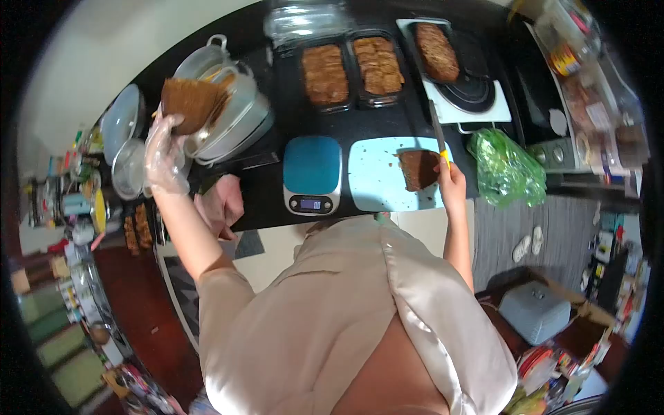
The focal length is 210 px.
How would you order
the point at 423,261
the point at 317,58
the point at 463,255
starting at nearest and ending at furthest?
1. the point at 423,261
2. the point at 463,255
3. the point at 317,58

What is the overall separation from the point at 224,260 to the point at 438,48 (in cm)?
165.6

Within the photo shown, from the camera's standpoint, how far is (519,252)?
48.05 inches

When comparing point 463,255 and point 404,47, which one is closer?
point 463,255

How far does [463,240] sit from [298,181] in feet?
1.37

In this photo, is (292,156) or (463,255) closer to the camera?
(463,255)

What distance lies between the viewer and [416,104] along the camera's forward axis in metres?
0.50

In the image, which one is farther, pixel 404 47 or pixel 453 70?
pixel 404 47

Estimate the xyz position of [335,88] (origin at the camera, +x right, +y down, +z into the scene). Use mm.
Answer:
(10, -290, 437)

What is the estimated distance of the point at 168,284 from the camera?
1.62 meters

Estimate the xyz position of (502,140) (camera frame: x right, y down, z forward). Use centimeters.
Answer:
(44.0, -18.5, 39.0)

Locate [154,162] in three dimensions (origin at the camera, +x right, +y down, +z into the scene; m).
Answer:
(-0.281, -0.080, 0.245)

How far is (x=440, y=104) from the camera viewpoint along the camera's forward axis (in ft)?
1.44

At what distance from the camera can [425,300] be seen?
8.33 inches

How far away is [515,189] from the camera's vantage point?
40.6 cm

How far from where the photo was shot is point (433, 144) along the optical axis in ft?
1.66

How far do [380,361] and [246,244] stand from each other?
146.2 cm

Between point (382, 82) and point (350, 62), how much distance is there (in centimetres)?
9.5

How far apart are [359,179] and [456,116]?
0.32m

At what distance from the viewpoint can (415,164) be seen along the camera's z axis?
46.9 cm

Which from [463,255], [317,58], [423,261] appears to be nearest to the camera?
[423,261]

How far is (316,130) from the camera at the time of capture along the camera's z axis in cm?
54.2

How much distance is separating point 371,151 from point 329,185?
143 mm
